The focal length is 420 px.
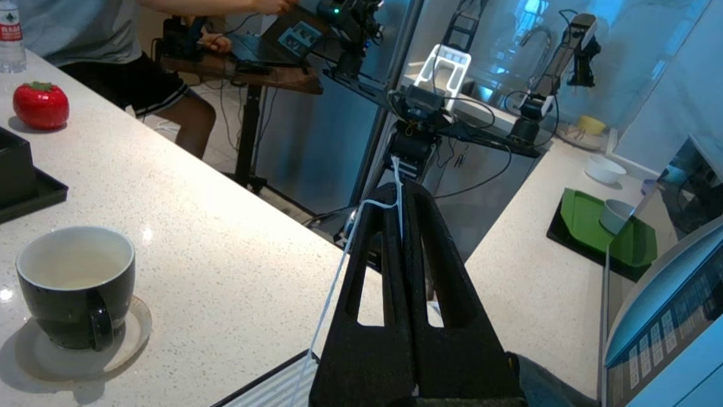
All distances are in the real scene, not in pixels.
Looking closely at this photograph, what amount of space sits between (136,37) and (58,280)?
48.90 inches

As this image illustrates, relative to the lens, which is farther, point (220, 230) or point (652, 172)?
point (652, 172)

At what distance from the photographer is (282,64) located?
1.483 meters

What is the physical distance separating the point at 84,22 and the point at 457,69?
3.552 feet

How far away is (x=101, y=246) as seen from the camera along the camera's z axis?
0.420 meters

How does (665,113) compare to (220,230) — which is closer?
(220,230)

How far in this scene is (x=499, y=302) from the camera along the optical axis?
0.580 metres

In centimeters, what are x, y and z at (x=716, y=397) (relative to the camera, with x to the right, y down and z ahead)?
(27.9, 15.2, 32.0)

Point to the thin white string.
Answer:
(332, 289)

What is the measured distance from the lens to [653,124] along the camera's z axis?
1.110 m

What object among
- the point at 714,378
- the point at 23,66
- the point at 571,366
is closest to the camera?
the point at 714,378

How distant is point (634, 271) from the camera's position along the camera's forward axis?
571 millimetres

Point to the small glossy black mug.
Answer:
(76, 286)

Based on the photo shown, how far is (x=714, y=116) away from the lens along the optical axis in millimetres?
1012

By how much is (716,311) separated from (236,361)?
431 mm

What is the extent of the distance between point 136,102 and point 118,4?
1.084 ft

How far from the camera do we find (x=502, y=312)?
1.853ft

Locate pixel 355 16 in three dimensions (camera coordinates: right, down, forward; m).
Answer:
(-0.019, -0.579, 1.299)

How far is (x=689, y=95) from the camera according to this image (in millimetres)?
1041
